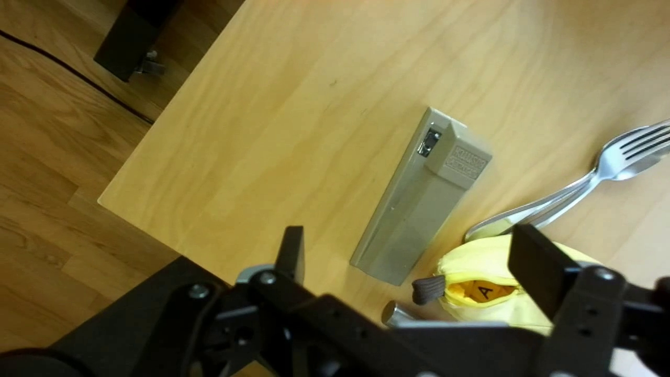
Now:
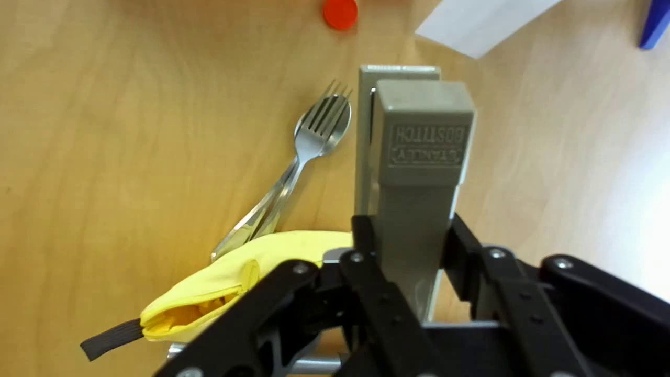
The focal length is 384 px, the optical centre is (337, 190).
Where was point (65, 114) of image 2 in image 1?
[423, 29]
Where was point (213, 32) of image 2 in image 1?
[592, 10]
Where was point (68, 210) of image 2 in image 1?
[371, 127]
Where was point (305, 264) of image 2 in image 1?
on the gripper
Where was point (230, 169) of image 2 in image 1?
[527, 154]
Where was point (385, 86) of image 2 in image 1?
out of view
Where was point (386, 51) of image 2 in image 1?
out of view
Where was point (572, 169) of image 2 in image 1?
out of view
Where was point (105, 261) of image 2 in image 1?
[375, 193]
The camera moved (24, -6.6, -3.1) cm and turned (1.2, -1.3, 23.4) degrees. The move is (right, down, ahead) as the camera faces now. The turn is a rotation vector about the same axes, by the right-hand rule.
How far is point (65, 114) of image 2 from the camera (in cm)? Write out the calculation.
Same point in image 1: (423, 29)
Lens distortion: small
Without the rotation = (423, 29) rotated by (-1.2, 1.3, -23.4) degrees = (362, 15)
Parallax in x = 362 - 65 = 297 px
Pixels from centre = 362 - 337 = 25 px
Depth = (focal length * move right - pixels from centre * move ahead) / parallax = (384 * 24 - 25 * (-3.1)) / 297 = (9216 - (-77.5)) / 297 = 9293.5 / 297 = 31.3 cm
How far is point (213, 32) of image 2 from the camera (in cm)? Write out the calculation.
Same point in image 1: (592, 10)
Lens distortion: small
Without the rotation = (592, 10) rotated by (-1.2, 1.3, -23.4) degrees = (510, -71)
Parallax in x = 510 - 213 = 297 px
Pixels from centre = 510 - 337 = 173 px
Depth = (focal length * move right - pixels from centre * move ahead) / parallax = (384 * 24 - 173 * (-3.1)) / 297 = (9216 - (-536.3)) / 297 = 9752.3 / 297 = 32.8 cm
